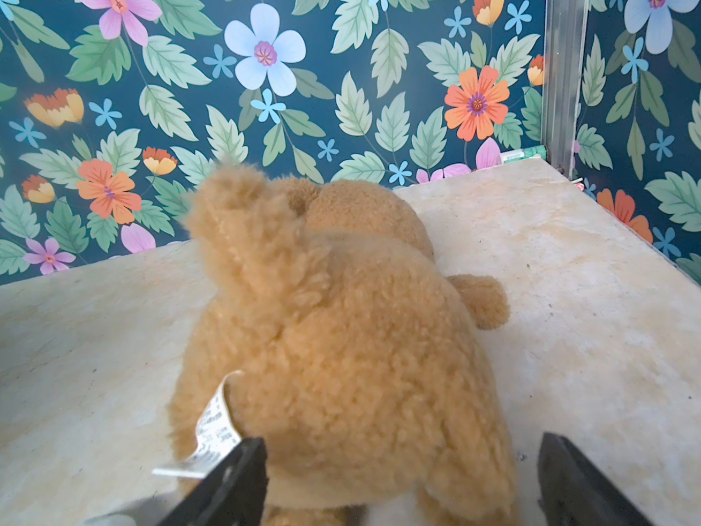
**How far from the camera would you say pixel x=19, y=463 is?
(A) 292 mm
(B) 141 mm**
A

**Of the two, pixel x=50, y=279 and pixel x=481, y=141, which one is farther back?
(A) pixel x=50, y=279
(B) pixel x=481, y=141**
A

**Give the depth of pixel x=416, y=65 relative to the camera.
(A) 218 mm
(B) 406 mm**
B

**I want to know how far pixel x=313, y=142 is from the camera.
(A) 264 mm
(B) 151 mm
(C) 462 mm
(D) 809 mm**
C

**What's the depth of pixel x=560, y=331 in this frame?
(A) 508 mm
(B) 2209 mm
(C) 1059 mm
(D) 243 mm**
D

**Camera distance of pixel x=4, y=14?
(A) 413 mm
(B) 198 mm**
A

